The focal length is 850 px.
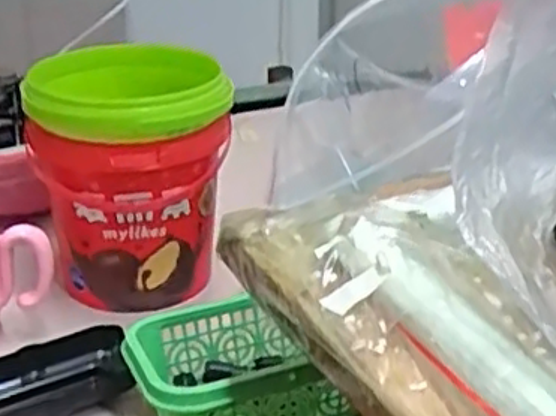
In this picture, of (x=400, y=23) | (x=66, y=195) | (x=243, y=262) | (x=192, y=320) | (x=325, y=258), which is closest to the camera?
(x=325, y=258)

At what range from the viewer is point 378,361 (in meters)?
0.29

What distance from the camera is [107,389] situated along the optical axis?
481mm

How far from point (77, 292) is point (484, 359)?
0.37 metres

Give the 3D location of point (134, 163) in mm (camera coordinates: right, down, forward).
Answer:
(-87, -27, 507)

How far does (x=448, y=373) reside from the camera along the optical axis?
0.27 meters

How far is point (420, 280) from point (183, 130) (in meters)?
0.24

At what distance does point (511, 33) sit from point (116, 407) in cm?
31.0

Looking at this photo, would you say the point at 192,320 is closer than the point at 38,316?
Yes

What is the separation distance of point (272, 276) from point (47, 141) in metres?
0.24

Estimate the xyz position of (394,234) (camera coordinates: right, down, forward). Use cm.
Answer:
(4.7, 1.1, 34.6)

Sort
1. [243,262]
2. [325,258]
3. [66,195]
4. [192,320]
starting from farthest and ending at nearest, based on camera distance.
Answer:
[66,195]
[192,320]
[243,262]
[325,258]

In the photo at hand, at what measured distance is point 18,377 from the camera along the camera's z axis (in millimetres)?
484

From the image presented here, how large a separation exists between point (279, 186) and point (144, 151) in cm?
9.1

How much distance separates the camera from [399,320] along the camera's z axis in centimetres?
30.3

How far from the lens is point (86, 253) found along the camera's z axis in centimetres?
54.6

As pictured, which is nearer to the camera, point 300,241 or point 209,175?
point 300,241

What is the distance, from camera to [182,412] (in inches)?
15.55

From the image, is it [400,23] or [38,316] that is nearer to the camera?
[38,316]

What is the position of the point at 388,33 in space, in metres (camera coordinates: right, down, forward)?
(0.080, -0.126, 0.618)

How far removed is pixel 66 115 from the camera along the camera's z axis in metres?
0.50

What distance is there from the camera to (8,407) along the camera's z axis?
475 mm

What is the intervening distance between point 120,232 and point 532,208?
0.937 ft
